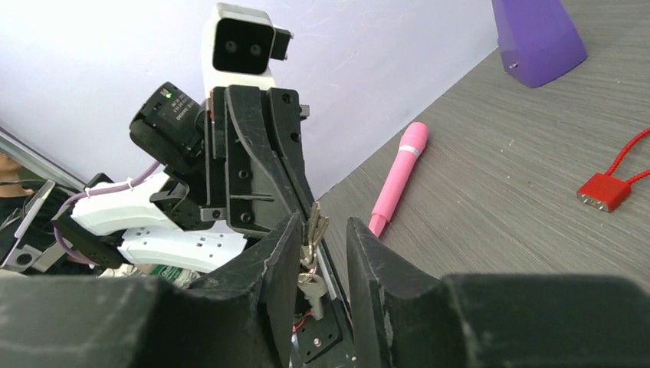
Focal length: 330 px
The z-distance from the camera to the surface at [368, 128] is 77.4 cm.
The depth of the surface at [53, 336] is 3.1 cm.
In camera coordinates, the surface at [61, 284] has a depth of 3.4 cm.
